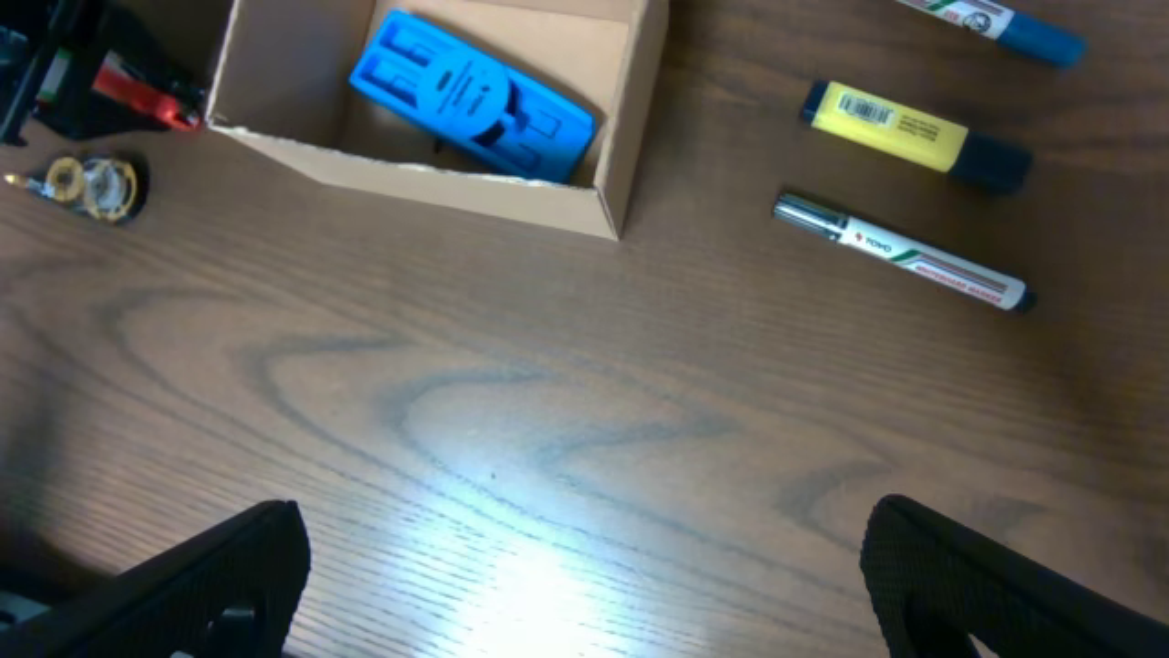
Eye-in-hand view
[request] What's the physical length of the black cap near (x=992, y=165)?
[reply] 3.3 cm
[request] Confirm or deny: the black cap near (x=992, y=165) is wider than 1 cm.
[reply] Yes
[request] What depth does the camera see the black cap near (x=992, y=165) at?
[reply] 30.1 cm
